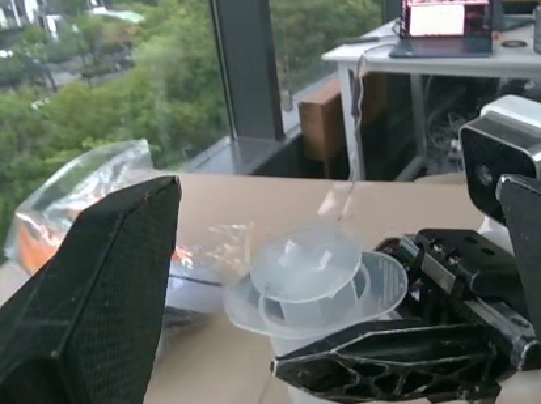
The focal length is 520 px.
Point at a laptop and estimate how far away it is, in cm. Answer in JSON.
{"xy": [447, 8], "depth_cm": 157.3}
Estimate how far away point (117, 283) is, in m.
0.070
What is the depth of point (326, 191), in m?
0.693
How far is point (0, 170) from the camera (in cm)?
108.6
